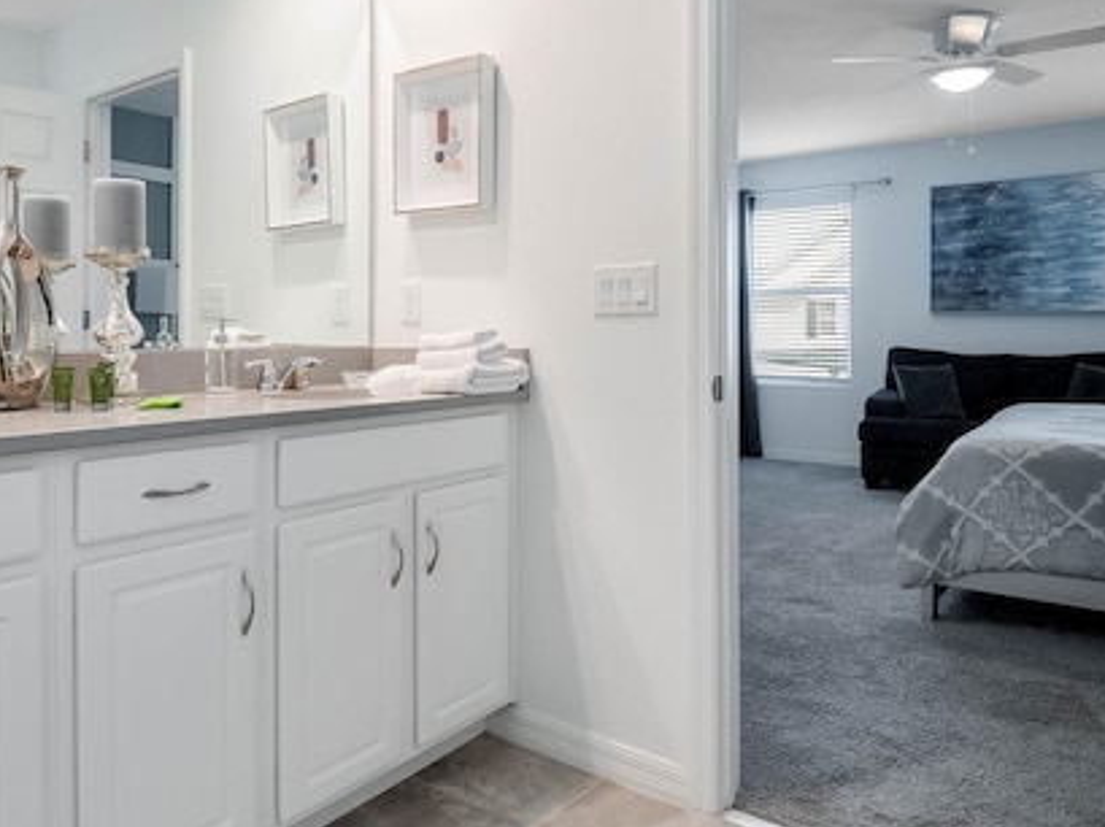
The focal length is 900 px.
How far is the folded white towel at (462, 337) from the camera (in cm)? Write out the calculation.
Endpoints: (418, 342), (498, 335)
Actual span ≈ 19.1 cm
Span in the image = √((498 − 418)² + (342 − 335)²) = 80 px
Distance = focal length × actual span ÷ span in the image = 900 × 19.1 ÷ 80 = 214.9 cm
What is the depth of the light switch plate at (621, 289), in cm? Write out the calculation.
Endpoints: (593, 289), (657, 289)
Actual span ≈ 14.6 cm
Span in the image = 657 − 593 = 64 px
Distance = focal length × actual span ÷ span in the image = 900 × 14.6 ÷ 64 = 205.3 cm
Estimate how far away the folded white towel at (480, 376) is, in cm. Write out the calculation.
Endpoints: (416, 388), (529, 372)
Actual span ≈ 26.3 cm
Span in the image = √((529 − 416)² + (388 − 372)²) = 114 px
Distance = focal length × actual span ÷ span in the image = 900 × 26.3 ÷ 114 = 207.6 cm
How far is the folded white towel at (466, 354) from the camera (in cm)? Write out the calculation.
Endpoints: (414, 361), (506, 349)
Actual span ≈ 21.8 cm
Span in the image = √((506 − 414)² + (361 − 349)²) = 93 px
Distance = focal length × actual span ÷ span in the image = 900 × 21.8 ÷ 93 = 211.0 cm
